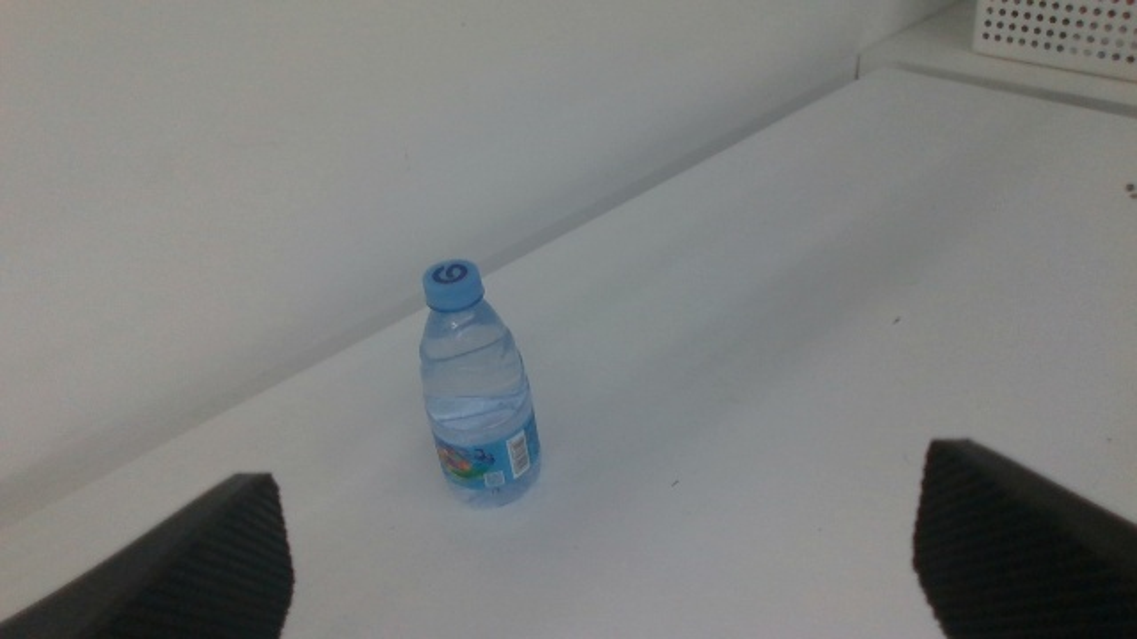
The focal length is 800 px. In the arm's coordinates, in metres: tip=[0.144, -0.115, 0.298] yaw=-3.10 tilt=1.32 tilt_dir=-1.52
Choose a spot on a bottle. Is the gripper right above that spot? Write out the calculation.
Bottle: at (475, 391)
Where the gripper would land: below the image
Offset right in the image ≈ -0.073 m
Offset up in the image ≈ 0.268 m
Image right, in the arm's axes = (cos(yaw), sin(yaw)) = (cos(-3.10), sin(-3.10)) = (-0.999, -0.042)
Image up, in the arm's axes = (-sin(yaw), cos(yaw)) = (0.042, -0.999)
Move = offset right × image right + offset up × image up = -0.073 × (-0.999, -0.042) + 0.268 × (0.042, -0.999) = (0.084, -0.265) m
Goal = tip + move = (0.144, -0.115) + (0.084, -0.265) = (0.228, -0.380) m
Distance to move = √(0.084² + (-0.265)²) = 0.278 m
Lined up (within 0.02 m)? 0.278 ≥ 0.02, so no
